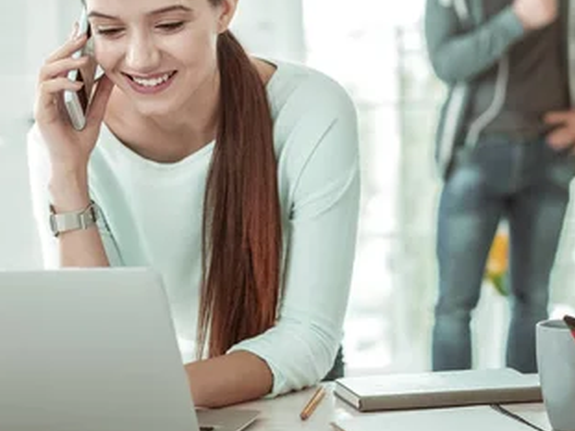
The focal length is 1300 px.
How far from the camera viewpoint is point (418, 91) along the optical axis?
3.94 meters

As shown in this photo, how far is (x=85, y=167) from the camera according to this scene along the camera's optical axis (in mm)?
1674

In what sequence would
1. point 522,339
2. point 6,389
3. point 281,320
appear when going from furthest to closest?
point 522,339, point 281,320, point 6,389

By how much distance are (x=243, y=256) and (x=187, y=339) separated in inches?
9.6

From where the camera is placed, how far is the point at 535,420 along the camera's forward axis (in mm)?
1220

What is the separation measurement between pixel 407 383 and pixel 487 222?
2376 millimetres

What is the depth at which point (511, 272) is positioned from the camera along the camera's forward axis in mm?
3681

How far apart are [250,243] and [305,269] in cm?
15

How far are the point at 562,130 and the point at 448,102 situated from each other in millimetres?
357

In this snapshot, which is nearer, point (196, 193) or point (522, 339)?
point (196, 193)

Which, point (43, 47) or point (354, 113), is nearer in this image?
point (354, 113)

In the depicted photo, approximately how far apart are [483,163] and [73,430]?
2.73m

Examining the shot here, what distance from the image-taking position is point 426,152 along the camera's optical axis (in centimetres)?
396

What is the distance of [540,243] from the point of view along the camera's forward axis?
3675mm

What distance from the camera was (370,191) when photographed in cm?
396

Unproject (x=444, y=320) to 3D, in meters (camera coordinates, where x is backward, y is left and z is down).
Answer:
(-3.63, -0.44, 0.29)

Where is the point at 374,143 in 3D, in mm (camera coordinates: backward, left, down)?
(-3961, -266, -221)

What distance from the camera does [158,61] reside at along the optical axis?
63.2 inches

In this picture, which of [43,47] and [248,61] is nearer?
[248,61]

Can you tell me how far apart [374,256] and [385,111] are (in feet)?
1.45

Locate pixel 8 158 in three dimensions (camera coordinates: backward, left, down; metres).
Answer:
(-3.83, 0.82, -0.17)

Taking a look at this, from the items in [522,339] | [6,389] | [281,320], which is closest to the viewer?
[6,389]

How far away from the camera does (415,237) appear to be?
13.0ft
